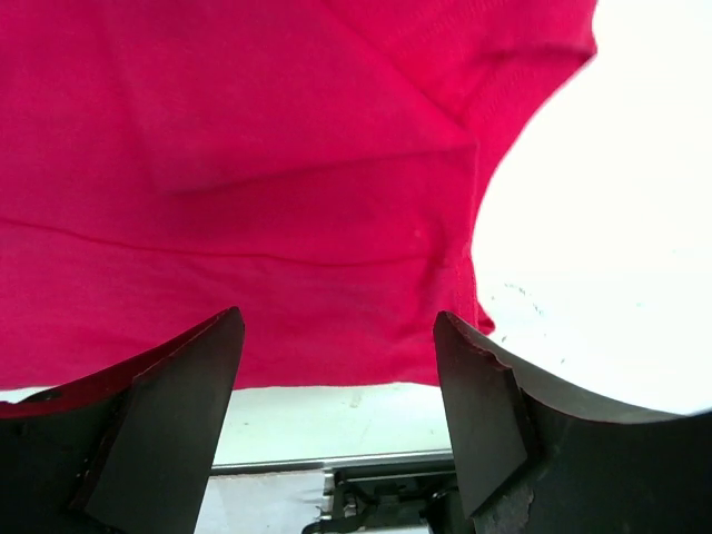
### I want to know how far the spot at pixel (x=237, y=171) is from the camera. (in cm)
approximately 17 centimeters

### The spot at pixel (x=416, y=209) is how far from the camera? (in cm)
approximately 19 centimeters

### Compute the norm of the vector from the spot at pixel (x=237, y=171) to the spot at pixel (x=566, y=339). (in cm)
approximately 21 centimeters

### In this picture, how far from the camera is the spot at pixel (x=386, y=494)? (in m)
approximately 0.33 meters

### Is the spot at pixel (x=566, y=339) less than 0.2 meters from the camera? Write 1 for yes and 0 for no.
0

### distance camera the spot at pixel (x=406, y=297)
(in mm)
approximately 215 millimeters

